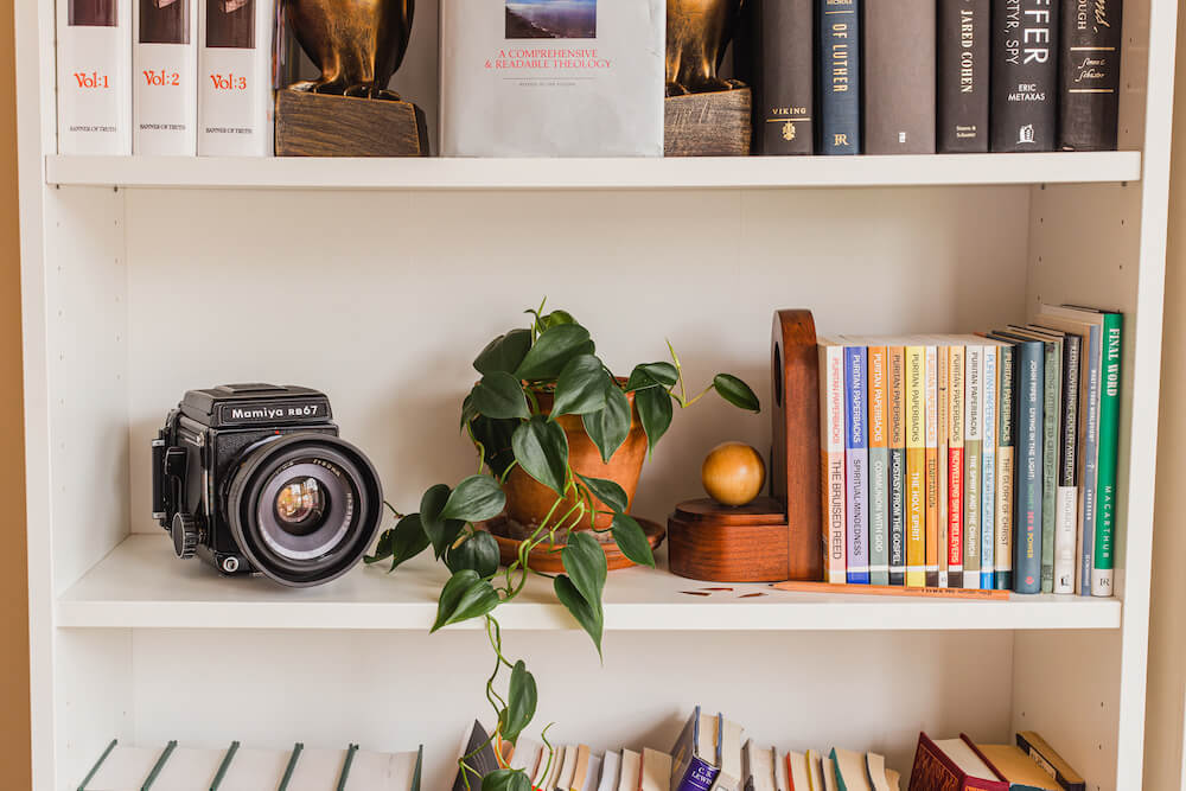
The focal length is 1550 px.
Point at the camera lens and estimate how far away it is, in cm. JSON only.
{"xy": [304, 508], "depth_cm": 107.6}
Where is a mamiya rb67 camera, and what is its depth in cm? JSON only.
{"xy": [263, 484], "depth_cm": 105.1}
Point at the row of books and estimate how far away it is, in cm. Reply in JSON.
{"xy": [974, 457], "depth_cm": 108.7}
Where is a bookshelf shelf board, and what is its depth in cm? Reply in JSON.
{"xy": [576, 167], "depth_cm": 102.1}
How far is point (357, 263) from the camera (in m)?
1.224
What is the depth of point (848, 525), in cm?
109.4
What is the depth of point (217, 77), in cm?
104.1
